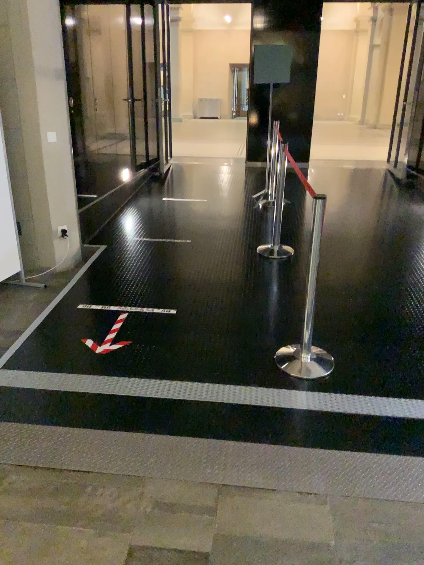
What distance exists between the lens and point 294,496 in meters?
1.95

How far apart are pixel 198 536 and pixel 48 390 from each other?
1201 millimetres

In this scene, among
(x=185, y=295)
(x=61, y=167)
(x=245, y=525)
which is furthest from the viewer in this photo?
(x=61, y=167)

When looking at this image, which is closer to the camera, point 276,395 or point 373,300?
point 276,395

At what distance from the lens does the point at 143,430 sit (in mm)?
2281

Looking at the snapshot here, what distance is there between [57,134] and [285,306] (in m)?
2.43

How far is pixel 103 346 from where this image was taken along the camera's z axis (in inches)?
116

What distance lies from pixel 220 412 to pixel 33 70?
3059mm

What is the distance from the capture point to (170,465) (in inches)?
82.0

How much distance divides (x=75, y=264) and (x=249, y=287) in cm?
178

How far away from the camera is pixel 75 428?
2.29 metres

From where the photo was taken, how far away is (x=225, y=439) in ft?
7.33

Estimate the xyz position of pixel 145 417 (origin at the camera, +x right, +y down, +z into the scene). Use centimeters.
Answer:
(-33, 71, 237)

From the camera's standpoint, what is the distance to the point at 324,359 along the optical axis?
2830mm

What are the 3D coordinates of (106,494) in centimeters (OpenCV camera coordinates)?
(-43, 90, 193)

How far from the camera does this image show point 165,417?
238 centimetres

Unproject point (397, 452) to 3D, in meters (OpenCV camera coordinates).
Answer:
(0.86, 0.81, 2.16)

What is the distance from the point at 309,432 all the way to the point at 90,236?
3.44 m

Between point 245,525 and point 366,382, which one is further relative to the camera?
point 366,382

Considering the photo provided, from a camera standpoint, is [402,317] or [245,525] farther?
[402,317]

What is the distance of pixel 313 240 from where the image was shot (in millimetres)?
2500

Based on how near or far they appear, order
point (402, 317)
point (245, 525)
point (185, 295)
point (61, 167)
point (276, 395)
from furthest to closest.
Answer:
point (61, 167), point (185, 295), point (402, 317), point (276, 395), point (245, 525)

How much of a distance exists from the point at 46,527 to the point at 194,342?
1453 mm
